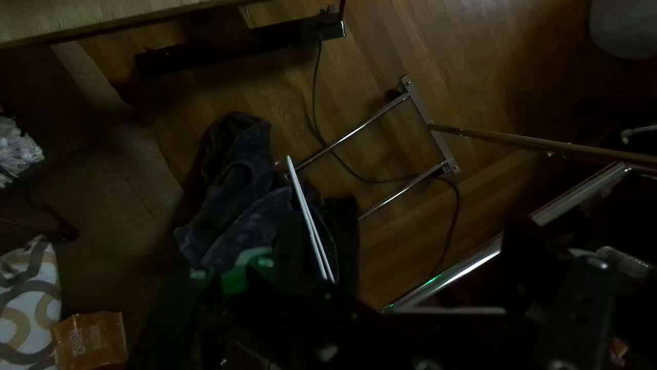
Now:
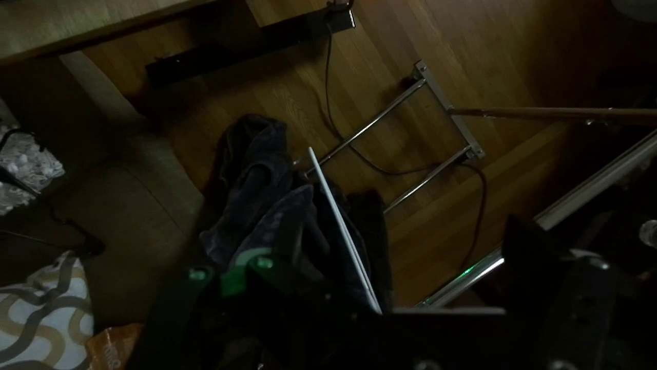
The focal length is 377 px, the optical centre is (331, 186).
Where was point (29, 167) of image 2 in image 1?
[8, 150]
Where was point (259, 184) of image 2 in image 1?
[238, 183]
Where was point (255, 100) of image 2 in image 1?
[242, 99]
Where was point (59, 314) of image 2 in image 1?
[27, 297]
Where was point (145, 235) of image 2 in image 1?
[120, 225]
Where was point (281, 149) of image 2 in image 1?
[264, 149]
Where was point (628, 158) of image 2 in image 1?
[577, 192]
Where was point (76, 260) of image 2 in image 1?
[48, 245]
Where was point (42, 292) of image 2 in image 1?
[11, 274]
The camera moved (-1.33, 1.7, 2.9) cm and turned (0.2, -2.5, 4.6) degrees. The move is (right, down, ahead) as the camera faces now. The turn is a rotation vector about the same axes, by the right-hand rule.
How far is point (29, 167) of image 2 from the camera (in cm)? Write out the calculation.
Match in image 1: (8, 150)
Lens distortion: small
Corrected for the turn = (8, 150) rotated by (-0.2, 2.5, -4.6) degrees = (34, 177)
Parallax in y = 177 - 167 = 10 px
Pixels from centre = 177 - 186 = -9 px
Depth = (focal length * move down - pixels from centre * move ahead) / parallax = (377 * 1.7 - (-9) * 2.9) / 10 = (640.9 - (-26.1)) / 10 = 667 / 10 = 66.7 cm
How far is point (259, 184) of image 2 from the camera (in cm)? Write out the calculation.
Match in image 1: (238, 183)
Lens distortion: small
Corrected for the turn = (238, 183) rotated by (-0.2, 2.5, -4.6) degrees = (255, 191)
Parallax in y = 191 - 184 = 7 px, too small to triangulate
Depth ~ 90.6 cm
